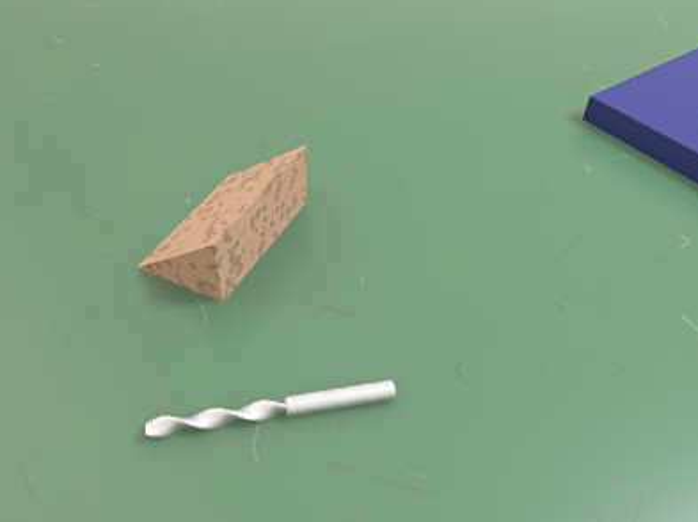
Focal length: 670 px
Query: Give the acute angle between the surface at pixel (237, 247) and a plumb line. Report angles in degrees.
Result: 0
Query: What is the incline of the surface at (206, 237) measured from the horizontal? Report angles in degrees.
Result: 35
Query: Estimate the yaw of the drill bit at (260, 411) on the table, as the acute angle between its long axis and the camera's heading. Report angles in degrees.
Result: 75
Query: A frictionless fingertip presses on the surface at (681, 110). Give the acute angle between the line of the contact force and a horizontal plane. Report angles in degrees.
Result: 90
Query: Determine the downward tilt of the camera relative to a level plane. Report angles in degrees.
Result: 44
